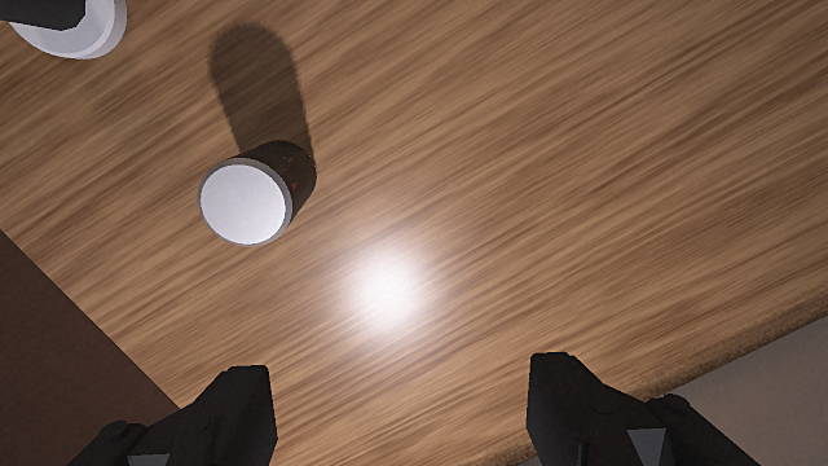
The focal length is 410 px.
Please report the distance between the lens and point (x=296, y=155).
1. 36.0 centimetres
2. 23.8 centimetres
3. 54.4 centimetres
1
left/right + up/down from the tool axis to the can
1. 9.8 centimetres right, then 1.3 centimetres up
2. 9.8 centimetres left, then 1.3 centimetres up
2
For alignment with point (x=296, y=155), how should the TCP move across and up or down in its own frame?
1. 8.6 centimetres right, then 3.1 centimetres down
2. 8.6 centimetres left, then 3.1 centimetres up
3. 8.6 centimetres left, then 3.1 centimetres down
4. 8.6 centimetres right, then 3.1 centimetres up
2
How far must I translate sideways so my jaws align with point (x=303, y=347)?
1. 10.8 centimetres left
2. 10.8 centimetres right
1
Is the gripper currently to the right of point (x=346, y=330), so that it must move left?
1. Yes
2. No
1
